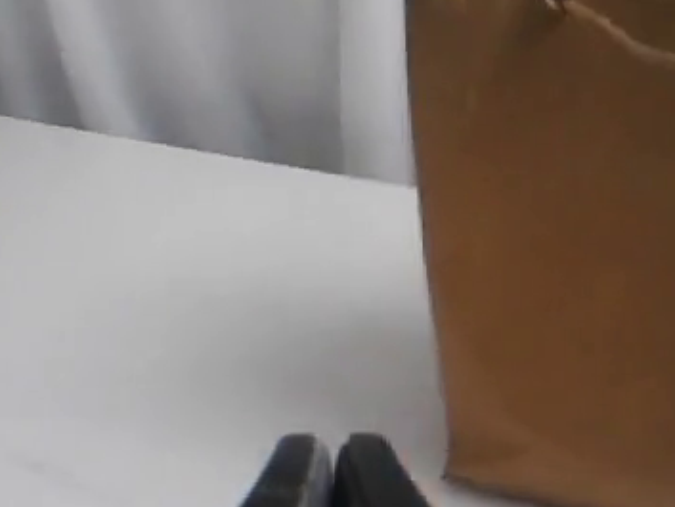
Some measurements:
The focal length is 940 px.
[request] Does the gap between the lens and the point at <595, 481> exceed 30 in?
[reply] No.
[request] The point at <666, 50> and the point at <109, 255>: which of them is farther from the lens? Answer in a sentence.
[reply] Of the point at <666, 50> and the point at <109, 255>, the one with the larger depth is the point at <109, 255>.
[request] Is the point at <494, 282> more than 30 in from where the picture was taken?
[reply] No.
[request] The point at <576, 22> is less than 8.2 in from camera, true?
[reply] No.
